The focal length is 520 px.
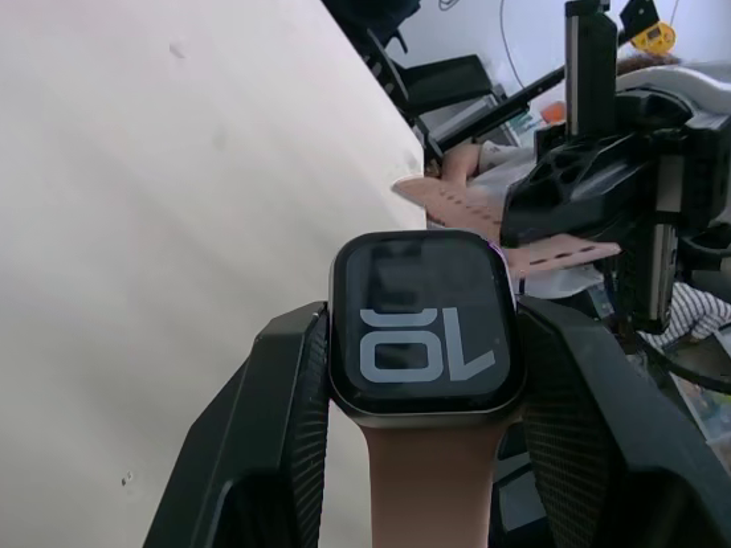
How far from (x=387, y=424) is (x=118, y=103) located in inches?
7.62

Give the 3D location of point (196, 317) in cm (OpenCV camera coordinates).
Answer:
(-6.3, 1.6, 19.5)

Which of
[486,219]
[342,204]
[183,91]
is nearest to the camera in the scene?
[486,219]

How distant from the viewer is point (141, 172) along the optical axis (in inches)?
8.21

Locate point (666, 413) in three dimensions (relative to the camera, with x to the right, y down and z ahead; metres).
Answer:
(0.036, 0.017, 0.060)

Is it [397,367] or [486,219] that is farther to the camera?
[486,219]

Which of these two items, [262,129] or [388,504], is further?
[262,129]

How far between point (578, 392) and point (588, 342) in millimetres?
11

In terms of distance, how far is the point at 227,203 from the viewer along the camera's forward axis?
248 mm

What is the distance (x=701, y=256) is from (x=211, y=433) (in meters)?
0.36

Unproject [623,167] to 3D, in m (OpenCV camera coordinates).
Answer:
(0.081, -0.033, 0.161)

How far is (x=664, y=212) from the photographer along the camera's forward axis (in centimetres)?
17.2

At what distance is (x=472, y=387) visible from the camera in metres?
0.08

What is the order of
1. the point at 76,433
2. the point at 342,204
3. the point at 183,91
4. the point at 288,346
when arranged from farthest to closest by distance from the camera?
the point at 342,204, the point at 183,91, the point at 76,433, the point at 288,346

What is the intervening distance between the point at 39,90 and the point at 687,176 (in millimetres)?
224

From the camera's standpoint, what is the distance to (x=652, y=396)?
6.3 centimetres

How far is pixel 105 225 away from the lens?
0.18 m

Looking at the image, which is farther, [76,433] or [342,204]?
[342,204]

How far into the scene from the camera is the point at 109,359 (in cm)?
15.6

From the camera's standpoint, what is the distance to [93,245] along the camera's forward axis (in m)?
0.17

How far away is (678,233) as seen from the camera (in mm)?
193

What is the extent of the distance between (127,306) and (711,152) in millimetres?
194

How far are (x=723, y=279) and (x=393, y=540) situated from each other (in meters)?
0.32
